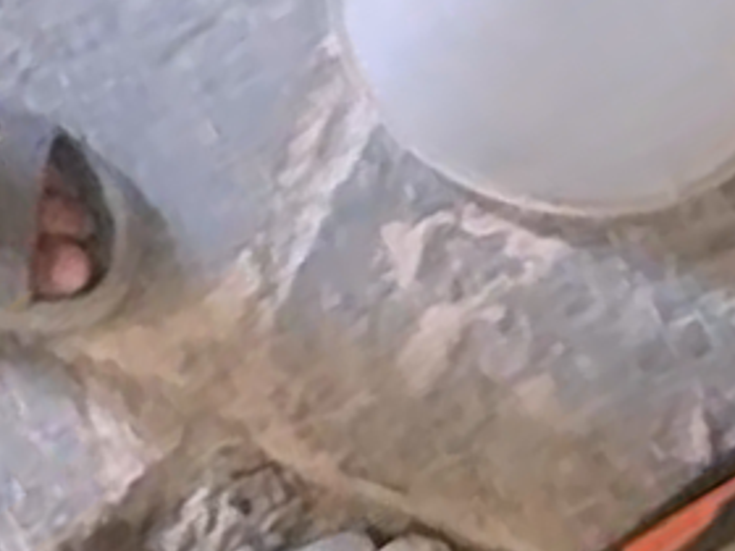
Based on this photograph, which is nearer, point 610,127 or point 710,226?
point 610,127

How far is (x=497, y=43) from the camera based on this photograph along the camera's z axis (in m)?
0.824

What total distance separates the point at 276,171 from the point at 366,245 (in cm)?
6.4

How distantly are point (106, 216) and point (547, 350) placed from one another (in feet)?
0.791

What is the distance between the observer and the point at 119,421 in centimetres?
89.2

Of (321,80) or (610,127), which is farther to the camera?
(321,80)

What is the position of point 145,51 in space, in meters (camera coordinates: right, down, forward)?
(-0.124, -0.126, 0.970)

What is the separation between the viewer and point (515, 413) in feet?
2.983

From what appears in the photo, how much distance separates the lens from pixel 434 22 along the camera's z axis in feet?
2.829

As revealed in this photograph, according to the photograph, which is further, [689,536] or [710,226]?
[710,226]

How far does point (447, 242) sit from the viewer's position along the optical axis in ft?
3.090

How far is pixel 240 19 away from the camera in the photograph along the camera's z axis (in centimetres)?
98.8

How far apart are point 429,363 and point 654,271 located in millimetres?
134

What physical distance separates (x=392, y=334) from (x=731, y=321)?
0.180 m

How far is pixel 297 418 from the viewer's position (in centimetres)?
89.7

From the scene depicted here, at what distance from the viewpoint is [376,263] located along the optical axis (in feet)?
3.075

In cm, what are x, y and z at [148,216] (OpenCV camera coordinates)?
(-11.7, -3.1, 93.1)

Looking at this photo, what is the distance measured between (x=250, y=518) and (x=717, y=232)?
11.58 inches

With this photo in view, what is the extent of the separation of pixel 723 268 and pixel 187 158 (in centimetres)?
29.5

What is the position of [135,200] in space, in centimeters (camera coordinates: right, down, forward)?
(-12.4, -4.0, 93.0)

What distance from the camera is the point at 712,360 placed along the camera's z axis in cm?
93.0
